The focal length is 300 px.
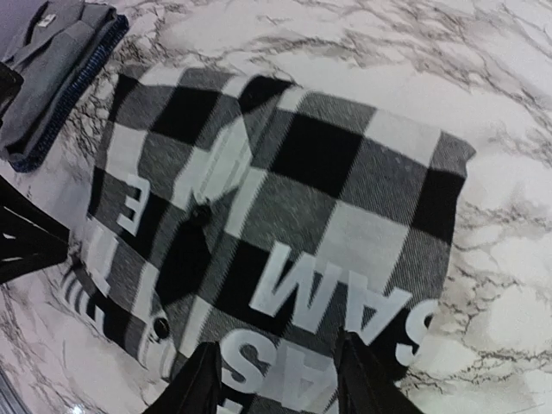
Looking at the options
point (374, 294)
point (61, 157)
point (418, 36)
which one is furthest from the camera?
point (61, 157)

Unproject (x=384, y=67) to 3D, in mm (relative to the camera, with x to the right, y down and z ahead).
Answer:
(90, -107, 203)

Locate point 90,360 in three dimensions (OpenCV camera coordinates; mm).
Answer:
(-154, 135, 200)

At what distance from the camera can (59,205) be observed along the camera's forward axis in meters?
0.249

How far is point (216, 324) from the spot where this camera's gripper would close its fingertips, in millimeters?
56

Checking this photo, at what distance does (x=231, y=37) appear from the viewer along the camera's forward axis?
246 mm

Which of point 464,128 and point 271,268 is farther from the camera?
point 464,128

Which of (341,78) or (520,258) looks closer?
(520,258)

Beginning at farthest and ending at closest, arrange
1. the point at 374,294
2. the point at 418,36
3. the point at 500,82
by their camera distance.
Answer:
the point at 418,36, the point at 500,82, the point at 374,294

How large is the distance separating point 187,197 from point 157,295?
0.058 m

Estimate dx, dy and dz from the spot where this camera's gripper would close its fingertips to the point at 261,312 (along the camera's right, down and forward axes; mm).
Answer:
(-5, 1, 46)

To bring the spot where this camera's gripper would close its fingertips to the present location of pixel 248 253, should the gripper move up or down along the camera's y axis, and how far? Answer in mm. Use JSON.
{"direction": "up", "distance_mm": 28}

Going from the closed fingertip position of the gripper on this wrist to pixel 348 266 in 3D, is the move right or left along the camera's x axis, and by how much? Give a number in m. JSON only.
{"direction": "right", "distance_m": 0.037}

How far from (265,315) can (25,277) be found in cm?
28.4

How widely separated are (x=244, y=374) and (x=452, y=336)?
0.418 feet

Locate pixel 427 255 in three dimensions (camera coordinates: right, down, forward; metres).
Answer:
(0.077, 0.025, 0.130)

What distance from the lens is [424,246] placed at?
13.1 centimetres

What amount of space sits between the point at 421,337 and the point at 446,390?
6.3 centimetres

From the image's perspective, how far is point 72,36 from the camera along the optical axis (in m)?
0.240

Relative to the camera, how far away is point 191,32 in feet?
0.859

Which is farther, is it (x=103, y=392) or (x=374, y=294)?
(x=103, y=392)

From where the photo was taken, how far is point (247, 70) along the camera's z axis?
23.1 cm

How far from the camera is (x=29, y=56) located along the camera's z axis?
0.829 ft

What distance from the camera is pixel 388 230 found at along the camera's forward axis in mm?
136

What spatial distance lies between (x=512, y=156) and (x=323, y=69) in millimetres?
160

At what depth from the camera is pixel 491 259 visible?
0.502 feet

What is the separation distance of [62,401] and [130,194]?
229mm
